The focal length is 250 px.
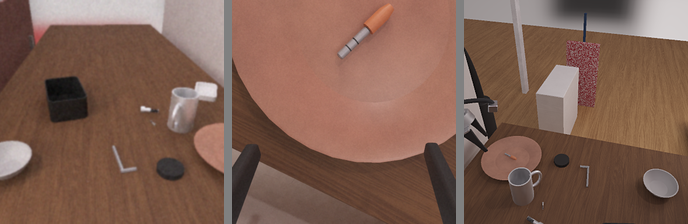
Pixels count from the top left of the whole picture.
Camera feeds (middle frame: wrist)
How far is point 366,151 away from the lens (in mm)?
193

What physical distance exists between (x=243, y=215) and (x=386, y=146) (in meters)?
0.203

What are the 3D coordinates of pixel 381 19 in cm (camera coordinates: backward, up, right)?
(-18.0, 6.8, 2.8)

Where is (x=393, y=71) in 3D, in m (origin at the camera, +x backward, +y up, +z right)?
(-0.198, 0.032, 0.040)

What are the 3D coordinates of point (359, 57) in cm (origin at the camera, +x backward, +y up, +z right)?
(-19.3, 4.3, 1.2)

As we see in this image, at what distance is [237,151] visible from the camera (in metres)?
0.426

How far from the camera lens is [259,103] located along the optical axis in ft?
0.580

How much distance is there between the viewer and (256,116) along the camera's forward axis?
0.198 metres

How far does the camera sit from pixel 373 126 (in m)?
0.197

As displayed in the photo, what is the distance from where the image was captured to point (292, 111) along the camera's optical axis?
18.4 cm

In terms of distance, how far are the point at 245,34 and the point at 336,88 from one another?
0.243ft

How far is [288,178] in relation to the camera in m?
0.434

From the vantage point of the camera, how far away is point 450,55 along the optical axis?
0.198 metres

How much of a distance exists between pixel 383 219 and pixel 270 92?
150 mm

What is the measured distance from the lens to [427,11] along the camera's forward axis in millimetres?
192
